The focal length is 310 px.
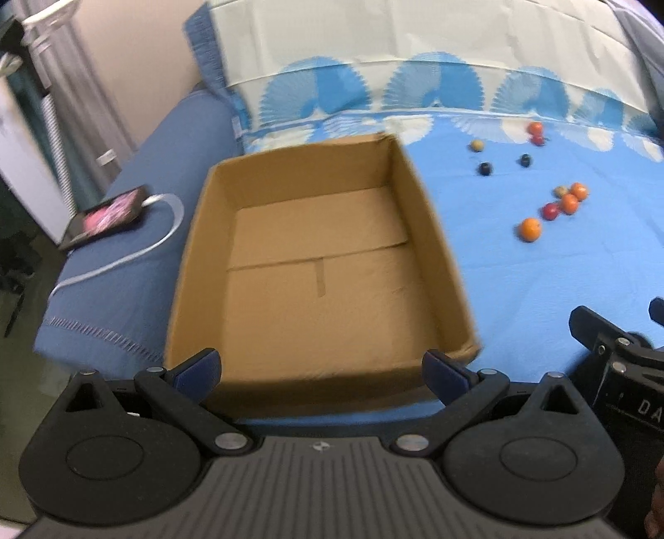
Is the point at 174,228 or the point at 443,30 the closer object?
the point at 174,228

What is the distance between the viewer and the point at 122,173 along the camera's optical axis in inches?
17.48

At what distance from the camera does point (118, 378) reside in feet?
0.85

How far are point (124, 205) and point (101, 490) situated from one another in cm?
42.0

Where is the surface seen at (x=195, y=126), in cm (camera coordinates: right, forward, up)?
(-26.2, 53.5, 30.6)

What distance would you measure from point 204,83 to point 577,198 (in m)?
0.94

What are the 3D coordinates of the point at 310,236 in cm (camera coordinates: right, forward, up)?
(-2.1, 46.4, 6.2)

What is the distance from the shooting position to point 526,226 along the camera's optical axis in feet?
1.35

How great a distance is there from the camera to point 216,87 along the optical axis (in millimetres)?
612

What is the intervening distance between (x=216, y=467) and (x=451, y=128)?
2.489 feet

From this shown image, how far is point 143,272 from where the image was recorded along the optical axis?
1.080 ft

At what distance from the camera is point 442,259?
0.989 feet

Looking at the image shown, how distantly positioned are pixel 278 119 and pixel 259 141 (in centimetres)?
7.5

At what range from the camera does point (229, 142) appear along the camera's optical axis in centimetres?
59.6

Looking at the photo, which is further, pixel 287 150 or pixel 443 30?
pixel 443 30

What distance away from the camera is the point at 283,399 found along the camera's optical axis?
282 millimetres

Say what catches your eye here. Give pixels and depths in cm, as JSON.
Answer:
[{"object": "box", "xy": [319, 264], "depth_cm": 43.4}]

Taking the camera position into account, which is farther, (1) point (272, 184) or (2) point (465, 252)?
(1) point (272, 184)
